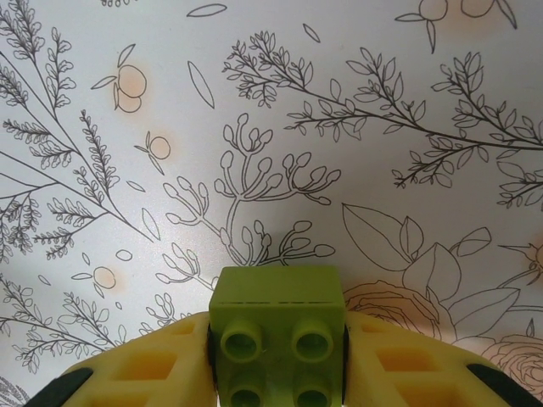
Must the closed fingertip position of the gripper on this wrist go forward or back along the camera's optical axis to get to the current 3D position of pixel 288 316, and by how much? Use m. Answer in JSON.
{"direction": "back", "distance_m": 0.018}

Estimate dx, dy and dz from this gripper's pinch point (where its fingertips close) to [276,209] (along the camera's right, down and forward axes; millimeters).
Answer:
(-1, -34, 5)

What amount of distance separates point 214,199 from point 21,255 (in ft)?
0.277

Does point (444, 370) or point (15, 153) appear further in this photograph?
point (15, 153)

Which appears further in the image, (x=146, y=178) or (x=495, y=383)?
(x=146, y=178)

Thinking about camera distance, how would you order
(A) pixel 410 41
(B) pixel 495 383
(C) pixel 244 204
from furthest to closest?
(C) pixel 244 204, (A) pixel 410 41, (B) pixel 495 383

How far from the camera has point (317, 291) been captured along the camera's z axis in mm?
80

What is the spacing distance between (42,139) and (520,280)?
150mm

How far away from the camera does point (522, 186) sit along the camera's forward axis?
0.270ft

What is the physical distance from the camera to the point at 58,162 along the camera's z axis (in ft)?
0.359

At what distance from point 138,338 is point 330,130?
0.070m

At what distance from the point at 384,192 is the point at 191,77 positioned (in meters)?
0.062

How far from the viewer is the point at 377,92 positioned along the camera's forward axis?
83 mm

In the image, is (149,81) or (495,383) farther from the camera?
(149,81)

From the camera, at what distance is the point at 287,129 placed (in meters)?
0.091

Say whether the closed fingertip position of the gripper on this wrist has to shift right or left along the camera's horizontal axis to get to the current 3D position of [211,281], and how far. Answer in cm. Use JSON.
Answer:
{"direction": "left", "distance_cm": 2.2}

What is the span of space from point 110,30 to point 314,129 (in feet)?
0.211

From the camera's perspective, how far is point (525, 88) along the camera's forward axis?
0.250 feet

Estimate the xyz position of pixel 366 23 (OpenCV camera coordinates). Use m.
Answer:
(0.022, -0.044, 0.079)

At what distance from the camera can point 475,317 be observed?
9.4 centimetres

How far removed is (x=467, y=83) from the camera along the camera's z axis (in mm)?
78

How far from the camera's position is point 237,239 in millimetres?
103

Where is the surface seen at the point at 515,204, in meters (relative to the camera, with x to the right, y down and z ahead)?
(0.062, 0.000, 0.084)

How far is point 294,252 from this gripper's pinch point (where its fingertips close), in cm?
2.3

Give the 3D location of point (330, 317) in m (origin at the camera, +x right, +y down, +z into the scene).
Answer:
(0.013, 0.026, 0.075)

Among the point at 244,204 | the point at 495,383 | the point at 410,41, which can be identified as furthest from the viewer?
the point at 244,204

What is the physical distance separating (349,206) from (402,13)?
1.93 inches
